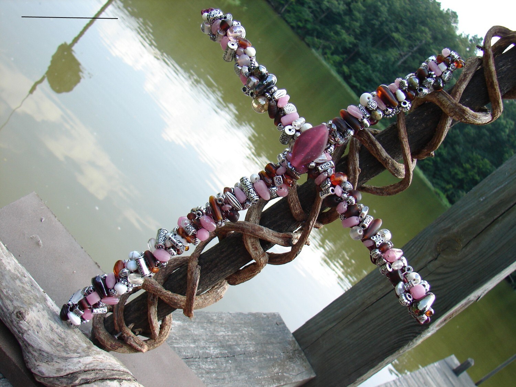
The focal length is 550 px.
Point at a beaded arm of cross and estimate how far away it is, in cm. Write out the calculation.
Position in the image: (283, 175)
Edge pixels: (60, 314), (463, 64)
Size in the image = sqrt((463 - 60)**2 + (314 - 64)**2) = 474 px
Physical size ~ 26.3 cm
Depth = focal length * physical size / size in the image = 550 * 26.3 / 474 = 30.5 cm
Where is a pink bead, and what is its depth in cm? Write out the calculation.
Position in the image: (309, 145)
Edge pixels: (292, 165), (325, 125)
Size in the image = sqrt((325 - 292)**2 + (165 - 125)**2) = 52 px
Physical size ~ 2.8 cm
Depth = focal length * physical size / size in the image = 550 * 2.8 / 52 = 29.6 cm
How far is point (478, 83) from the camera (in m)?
0.318
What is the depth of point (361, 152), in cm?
32.3
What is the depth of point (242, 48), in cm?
31.4
